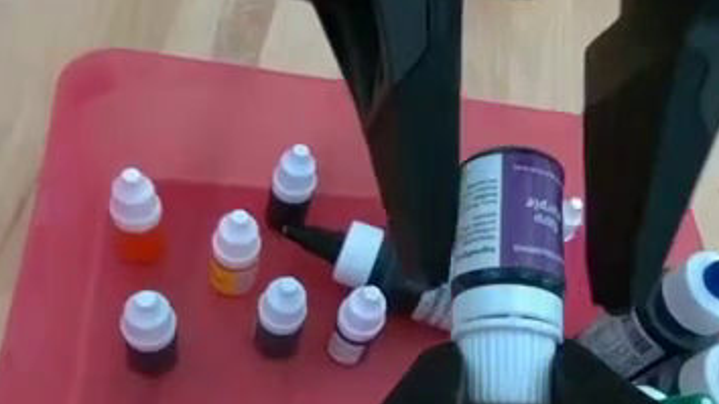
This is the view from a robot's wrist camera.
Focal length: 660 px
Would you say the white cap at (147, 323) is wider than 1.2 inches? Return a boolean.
False
